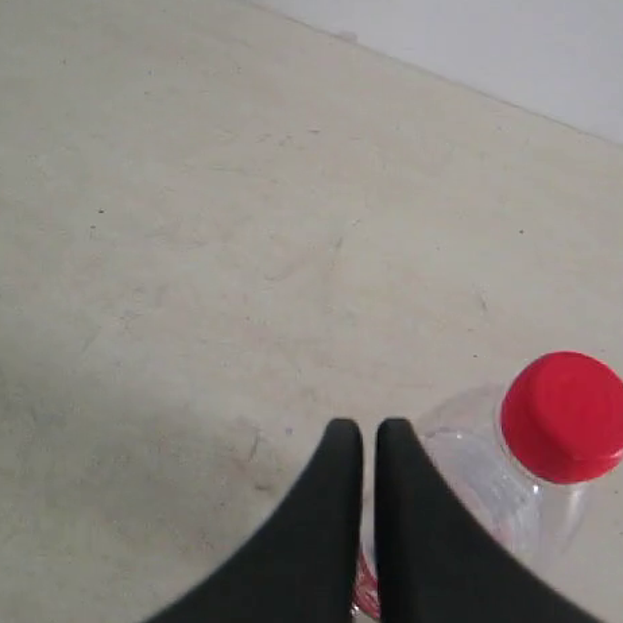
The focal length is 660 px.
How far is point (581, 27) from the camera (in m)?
0.502
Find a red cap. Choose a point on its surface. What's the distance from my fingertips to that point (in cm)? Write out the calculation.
Where the fingertips would meet: at (376, 465), depth ≈ 12.0 cm
Red cap: at (568, 413), depth ≈ 17.6 cm
Forward = object depth - fingertip depth = 17.6 - 12.0 = 5.6 cm
Right of the fingertips ≈ 5.0 cm
Down from the fingertips ≈ 0.1 cm
Straight-line distance = sqrt(forward^2 + right^2 + down^2) = sqrt(5.6^2 + 5.0^2 + 0.1^2) = 7.5 cm
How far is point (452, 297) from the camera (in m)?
0.469
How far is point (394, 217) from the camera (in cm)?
49.9
